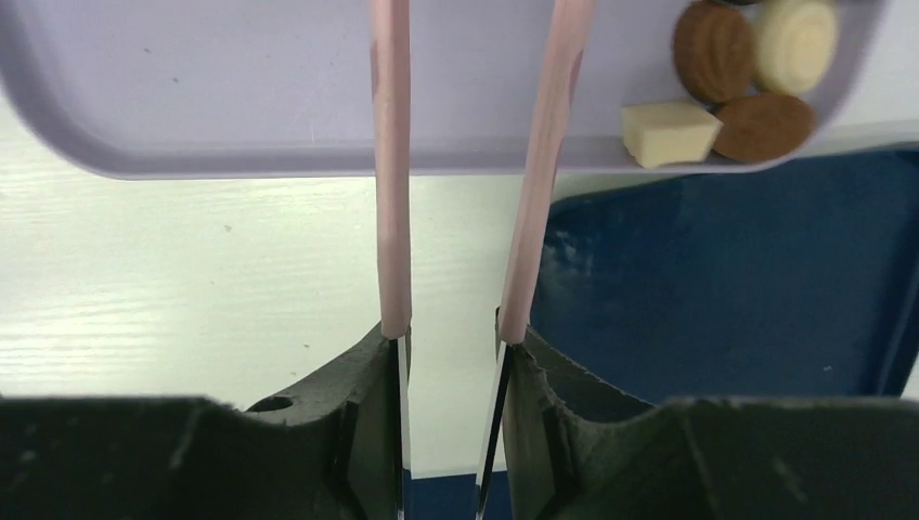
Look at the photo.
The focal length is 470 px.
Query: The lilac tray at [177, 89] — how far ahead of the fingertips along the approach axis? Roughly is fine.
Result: 8 centimetres
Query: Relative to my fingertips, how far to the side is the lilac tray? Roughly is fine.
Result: Left by 10 centimetres
